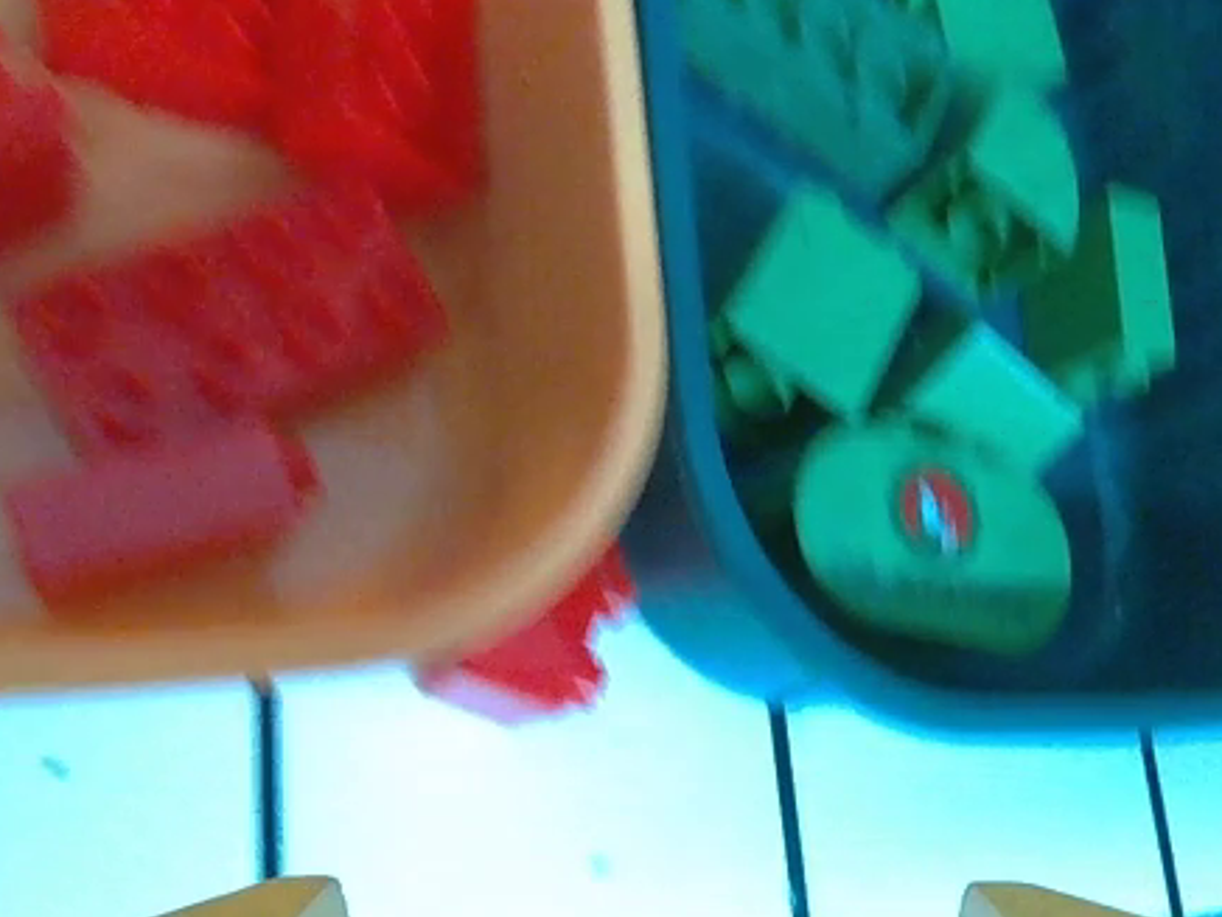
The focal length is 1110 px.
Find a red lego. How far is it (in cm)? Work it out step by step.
Position in the image: (376, 35)
Edge pixels: (276, 49), (477, 49)
Size in the image = 477 - 276 = 201 px
Real size: about 3.8 cm
Depth = focal length * real size / size in the image = 1110 * 3.8 / 201 = 21.0 cm
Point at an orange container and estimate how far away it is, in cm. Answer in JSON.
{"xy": [483, 480], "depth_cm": 20.6}
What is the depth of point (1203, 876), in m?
0.261
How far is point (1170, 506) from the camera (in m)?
0.270
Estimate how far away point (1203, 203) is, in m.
0.267
